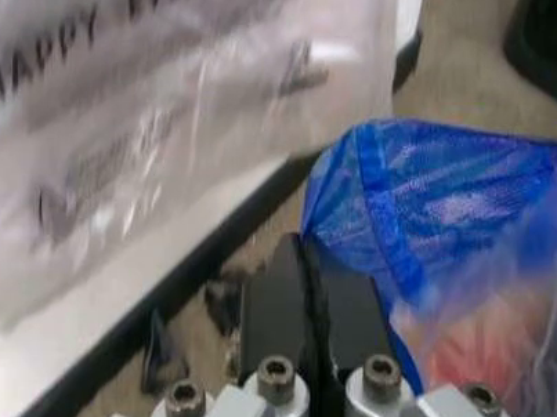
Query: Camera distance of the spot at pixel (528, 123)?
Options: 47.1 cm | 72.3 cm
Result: 72.3 cm
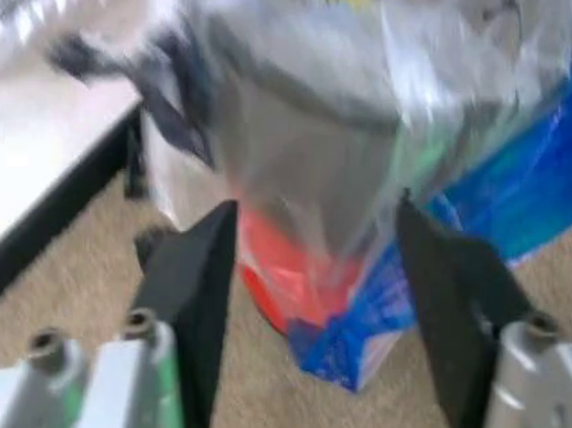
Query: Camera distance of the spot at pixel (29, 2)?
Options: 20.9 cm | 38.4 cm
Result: 38.4 cm
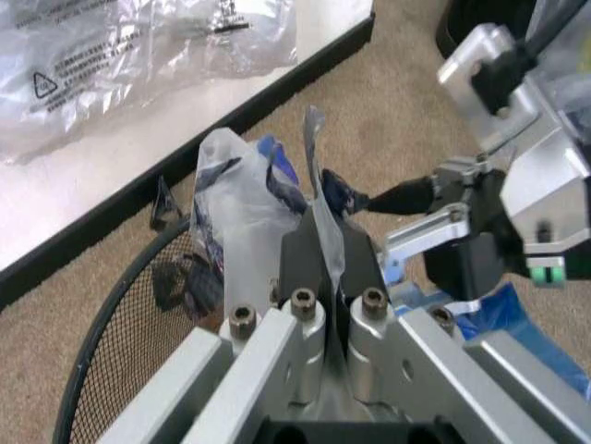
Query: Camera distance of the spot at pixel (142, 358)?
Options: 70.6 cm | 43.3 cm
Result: 43.3 cm
